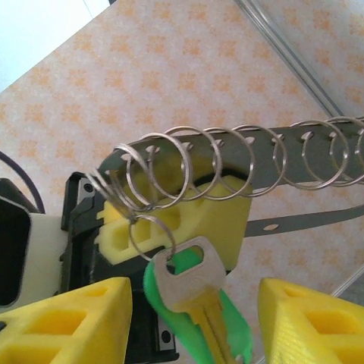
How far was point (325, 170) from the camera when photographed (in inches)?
3.77

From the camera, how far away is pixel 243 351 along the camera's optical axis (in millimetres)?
95

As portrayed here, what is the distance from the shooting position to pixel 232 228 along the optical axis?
10.8 centimetres

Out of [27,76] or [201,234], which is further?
[27,76]

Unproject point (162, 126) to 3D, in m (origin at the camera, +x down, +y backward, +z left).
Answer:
(-0.146, -0.777, 0.052)

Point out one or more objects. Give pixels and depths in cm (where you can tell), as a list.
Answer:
- keys (203, 291): 9.4 cm
- keyring (190, 280)

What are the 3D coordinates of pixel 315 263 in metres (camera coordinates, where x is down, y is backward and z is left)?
(0.223, -0.792, -0.366)

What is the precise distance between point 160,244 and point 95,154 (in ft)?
2.32

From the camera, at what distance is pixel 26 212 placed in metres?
0.13

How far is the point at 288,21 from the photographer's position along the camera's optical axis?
711mm

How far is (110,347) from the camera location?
75mm

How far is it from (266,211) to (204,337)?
728 millimetres

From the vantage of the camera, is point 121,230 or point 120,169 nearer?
point 120,169

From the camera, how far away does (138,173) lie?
0.10m

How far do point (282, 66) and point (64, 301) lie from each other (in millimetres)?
841

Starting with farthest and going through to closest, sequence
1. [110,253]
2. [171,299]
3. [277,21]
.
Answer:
[277,21], [110,253], [171,299]

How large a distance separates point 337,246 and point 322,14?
0.58 m

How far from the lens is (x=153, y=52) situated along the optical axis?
0.78 metres
